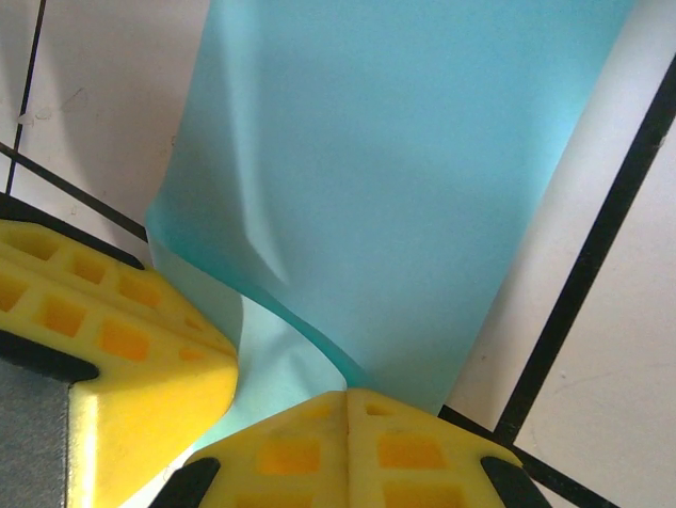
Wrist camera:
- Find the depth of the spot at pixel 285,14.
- The spot at pixel 285,14 sits about 10.3 centimetres away.
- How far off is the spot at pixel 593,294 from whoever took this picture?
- Around 7.2 centimetres.
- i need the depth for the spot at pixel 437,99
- Its depth is about 8.5 centimetres.
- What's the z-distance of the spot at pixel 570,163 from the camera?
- Estimated at 7.4 centimetres.
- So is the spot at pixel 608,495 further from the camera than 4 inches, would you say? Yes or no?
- No
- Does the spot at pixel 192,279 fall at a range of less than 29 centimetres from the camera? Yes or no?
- Yes
